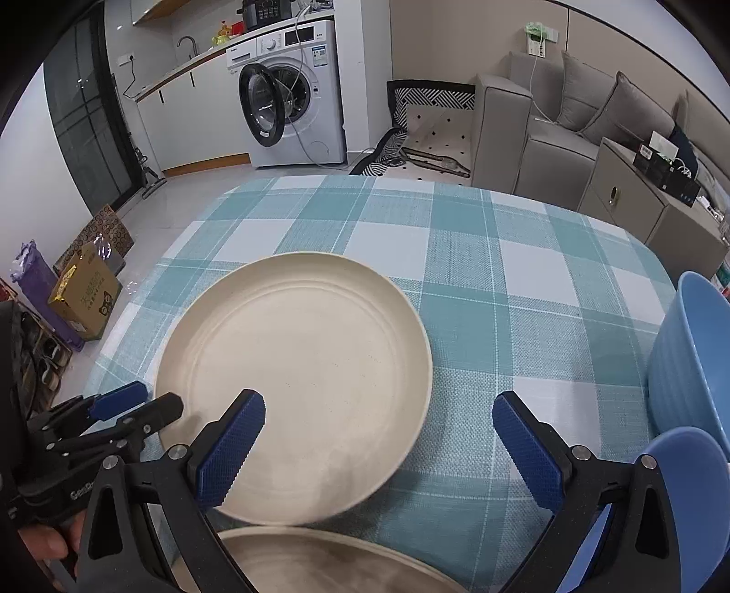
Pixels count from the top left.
### In terms of distance to the camera, which is greater: the point at (353, 551) or the white washing machine seen at (292, 96)? Format: JSON
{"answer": "white washing machine seen at (292, 96)"}

### Depth ordering question: the grey sofa seen at (561, 123) in front of the point at (470, 508) relative to the camera? Format: JSON
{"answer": false}

### For this image, determine the depth of the point at (276, 457). I need it in cm. Roughly is fine. Format: JSON
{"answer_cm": 15}

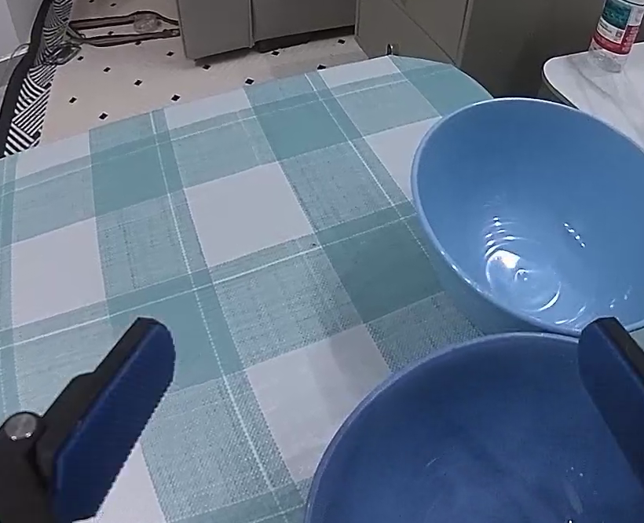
### In terms of distance to the camera, which is greater: the checked tablecloth seen at (105, 240) or the point at (558, 403)? Format: JSON
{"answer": "checked tablecloth seen at (105, 240)"}

### Depth ordering question: the point at (264, 30) in front of the point at (274, 429) relative to the camera? Format: JSON
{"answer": false}

### For this image, determine the depth of the point at (241, 429). I need it in cm. Roughly is fine. Format: JSON
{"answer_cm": 26}

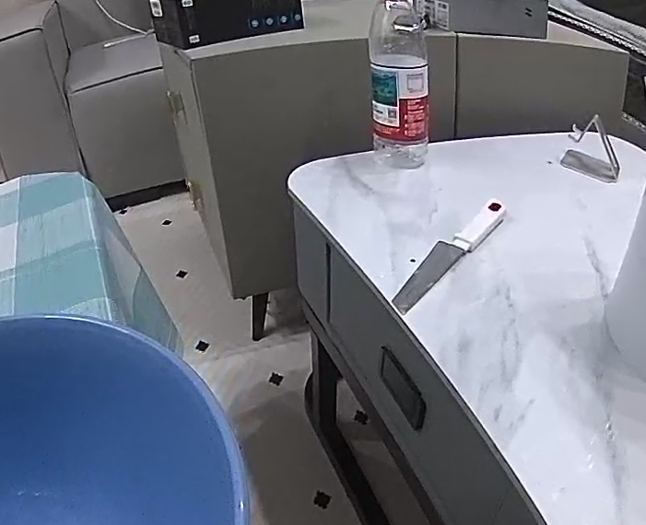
### In terms of distance to the camera, which is greater: the small marble table seen at (632, 482) or the single blue bowl seen at (6, 482)? Format: JSON
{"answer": "small marble table"}

### Depth ordering question: the point at (263, 469) in front of the point at (369, 370) relative to the camera? Format: JSON
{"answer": false}

### For this image, determine the depth of the knife seen at (443, 262). I need it in cm. Roughly is fine. Format: JSON
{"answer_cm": 50}

